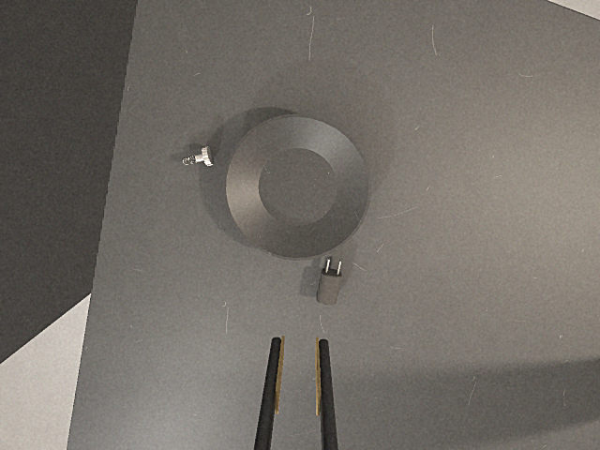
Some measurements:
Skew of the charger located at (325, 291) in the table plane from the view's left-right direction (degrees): 80 degrees
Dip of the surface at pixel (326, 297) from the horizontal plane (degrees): 2 degrees
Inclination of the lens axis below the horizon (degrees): 73 degrees
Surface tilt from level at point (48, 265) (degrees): 90 degrees
